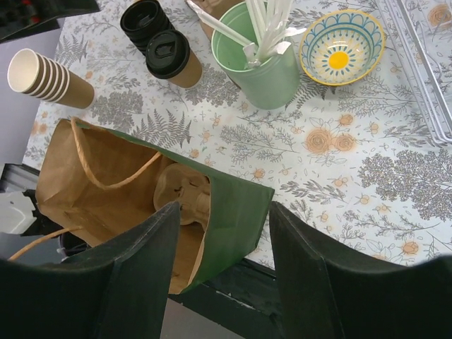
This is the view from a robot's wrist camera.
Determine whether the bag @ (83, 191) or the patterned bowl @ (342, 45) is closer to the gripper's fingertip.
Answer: bag
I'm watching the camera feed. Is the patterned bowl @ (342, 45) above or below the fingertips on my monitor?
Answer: above
